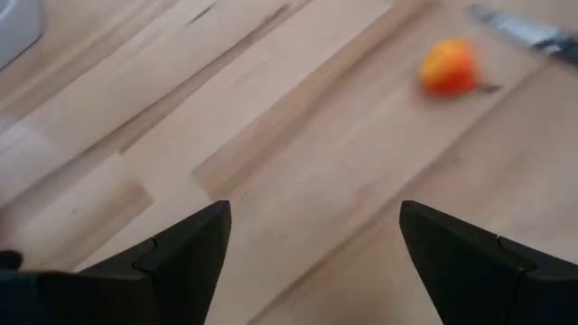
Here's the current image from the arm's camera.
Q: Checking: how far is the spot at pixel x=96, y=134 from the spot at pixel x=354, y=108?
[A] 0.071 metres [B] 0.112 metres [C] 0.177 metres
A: C
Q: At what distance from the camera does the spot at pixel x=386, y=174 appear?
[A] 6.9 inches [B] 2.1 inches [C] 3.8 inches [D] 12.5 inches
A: A
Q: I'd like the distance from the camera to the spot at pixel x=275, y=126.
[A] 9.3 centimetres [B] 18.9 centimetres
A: B
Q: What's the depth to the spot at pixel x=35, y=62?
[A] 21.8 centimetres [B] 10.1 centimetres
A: A
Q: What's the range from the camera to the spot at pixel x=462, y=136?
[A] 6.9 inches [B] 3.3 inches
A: A
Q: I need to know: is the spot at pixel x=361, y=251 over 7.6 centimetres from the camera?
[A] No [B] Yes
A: B
